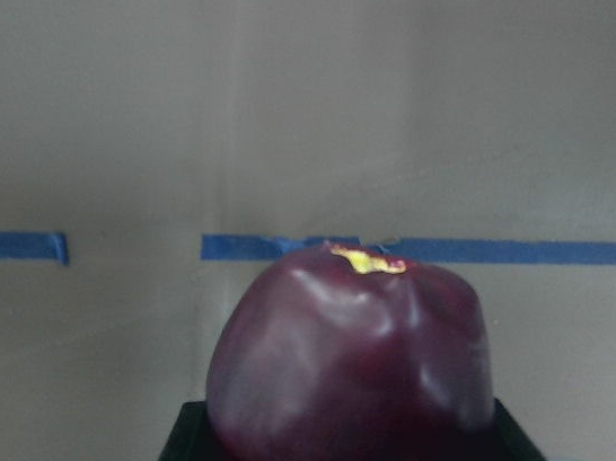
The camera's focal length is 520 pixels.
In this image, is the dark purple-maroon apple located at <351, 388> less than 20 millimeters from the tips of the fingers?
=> No
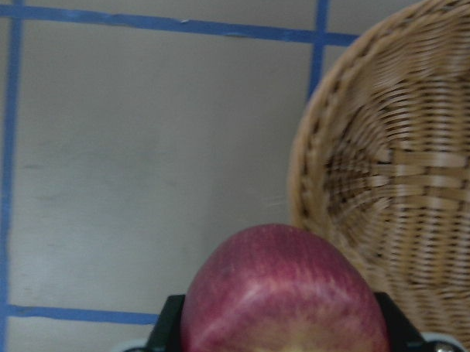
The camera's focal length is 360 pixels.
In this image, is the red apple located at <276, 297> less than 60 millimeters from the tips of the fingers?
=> Yes
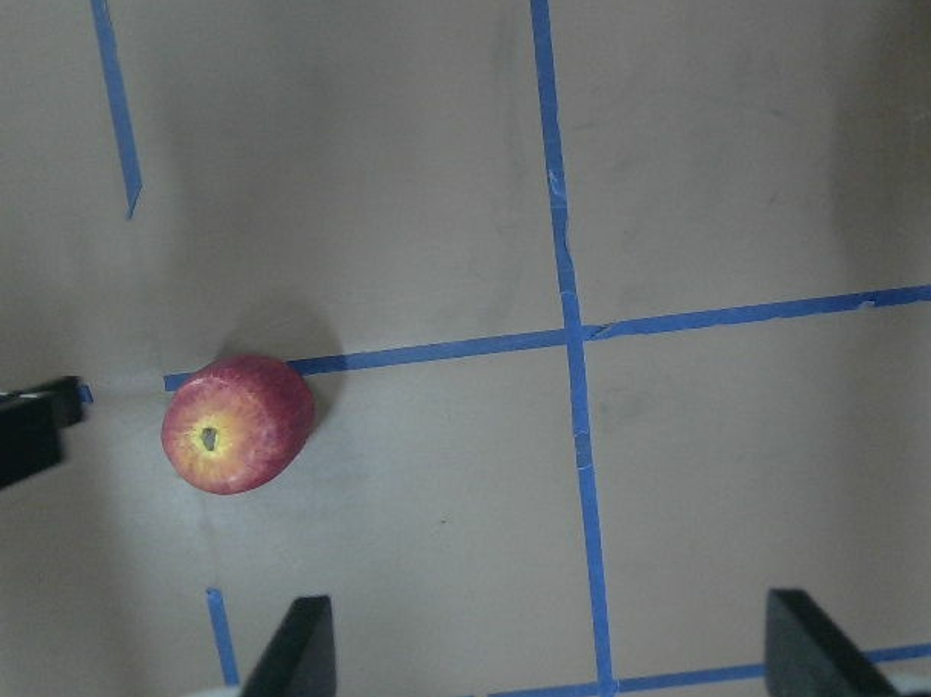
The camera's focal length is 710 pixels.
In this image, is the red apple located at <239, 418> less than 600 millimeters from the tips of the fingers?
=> Yes
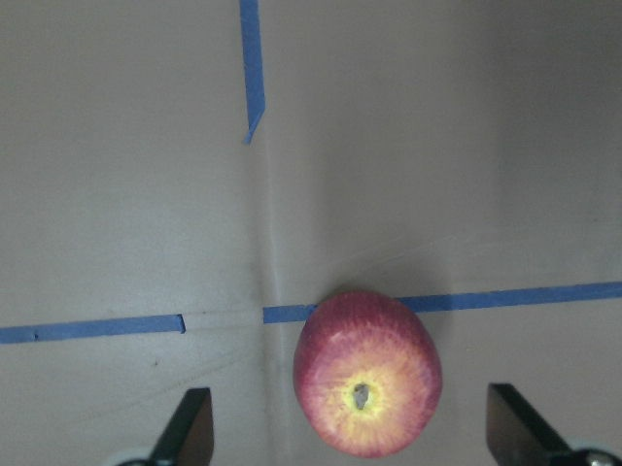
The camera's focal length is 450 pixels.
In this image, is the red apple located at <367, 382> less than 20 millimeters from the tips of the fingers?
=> No
